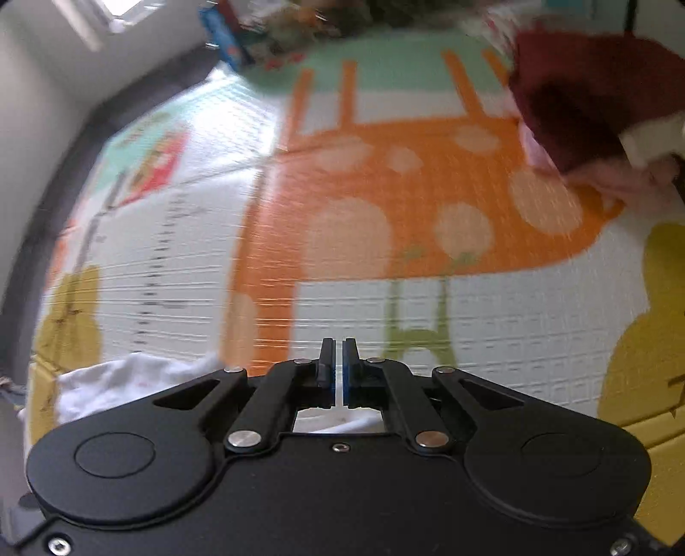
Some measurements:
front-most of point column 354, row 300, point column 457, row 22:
point column 354, row 300
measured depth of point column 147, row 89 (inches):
47.8
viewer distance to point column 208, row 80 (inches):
21.0
